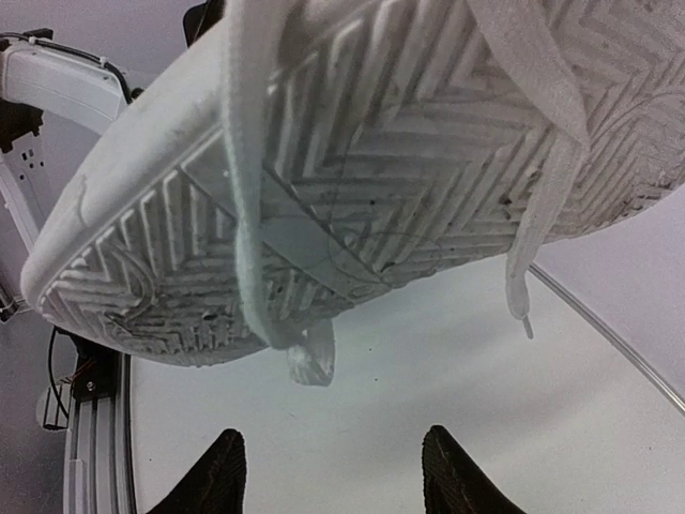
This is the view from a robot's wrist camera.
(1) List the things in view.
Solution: Shoe, laces, gripper fingertips, robot arm parts, pale surface, metal rail
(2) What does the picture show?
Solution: A white shoe is seen sole-on above a pale surface, with its laces hanging down and two dark gripper fingertips below.
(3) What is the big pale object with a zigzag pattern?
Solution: It is the underside of a white shoe.
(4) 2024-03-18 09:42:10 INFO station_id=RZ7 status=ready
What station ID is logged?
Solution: RZ7
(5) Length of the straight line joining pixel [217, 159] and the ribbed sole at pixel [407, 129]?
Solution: around 0.029 meters
